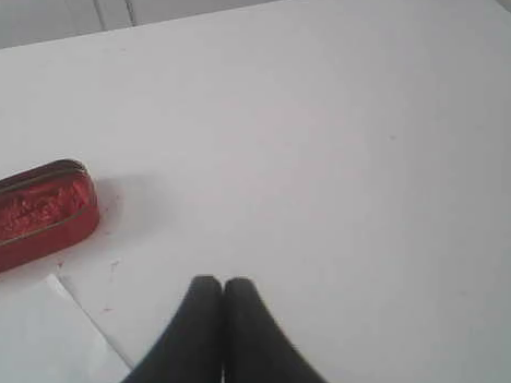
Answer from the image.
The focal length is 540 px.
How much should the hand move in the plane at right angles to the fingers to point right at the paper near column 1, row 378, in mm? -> 124 millimeters left; 149 millimeters down
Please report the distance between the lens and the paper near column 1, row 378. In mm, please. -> about 314 millimeters
